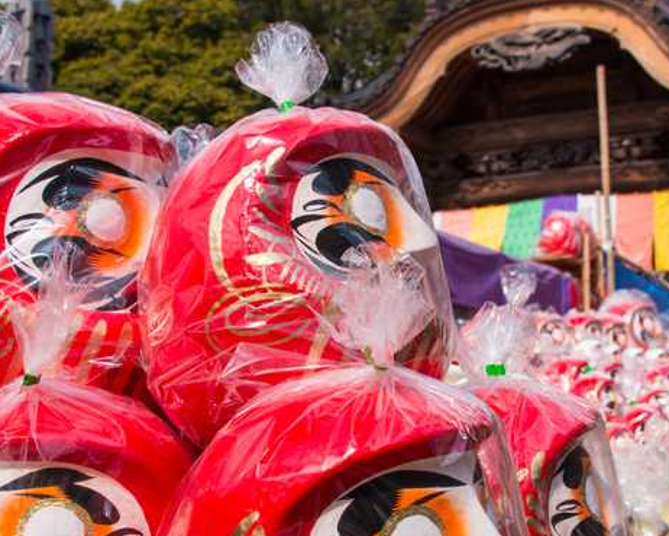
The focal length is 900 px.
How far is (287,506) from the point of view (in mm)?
1031

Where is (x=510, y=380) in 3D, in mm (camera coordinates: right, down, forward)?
(312, 199, 1569)

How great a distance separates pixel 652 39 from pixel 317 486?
8.43 meters

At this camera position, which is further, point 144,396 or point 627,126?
point 627,126

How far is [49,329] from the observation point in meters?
1.32

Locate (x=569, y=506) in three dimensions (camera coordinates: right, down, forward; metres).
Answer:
(0.38, 0.38, 1.40)

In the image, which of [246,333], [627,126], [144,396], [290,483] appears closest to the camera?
[290,483]

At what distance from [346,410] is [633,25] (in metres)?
8.46

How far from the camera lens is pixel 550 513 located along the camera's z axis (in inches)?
54.2

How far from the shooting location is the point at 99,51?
20593 mm

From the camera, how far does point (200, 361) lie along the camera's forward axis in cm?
135

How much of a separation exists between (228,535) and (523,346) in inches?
34.7

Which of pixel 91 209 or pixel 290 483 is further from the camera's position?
pixel 91 209

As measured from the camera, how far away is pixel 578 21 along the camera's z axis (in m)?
8.90

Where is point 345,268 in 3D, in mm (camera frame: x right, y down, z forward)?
(17, 2, 1385)

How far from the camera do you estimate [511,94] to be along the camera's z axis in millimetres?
10672

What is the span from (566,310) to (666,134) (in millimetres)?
3099

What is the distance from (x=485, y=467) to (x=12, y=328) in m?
0.79

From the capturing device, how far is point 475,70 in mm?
10411

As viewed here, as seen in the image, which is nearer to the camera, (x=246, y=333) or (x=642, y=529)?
(x=246, y=333)

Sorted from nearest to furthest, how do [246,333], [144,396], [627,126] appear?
[246,333] → [144,396] → [627,126]

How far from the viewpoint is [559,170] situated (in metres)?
10.3

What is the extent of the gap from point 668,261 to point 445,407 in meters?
8.78
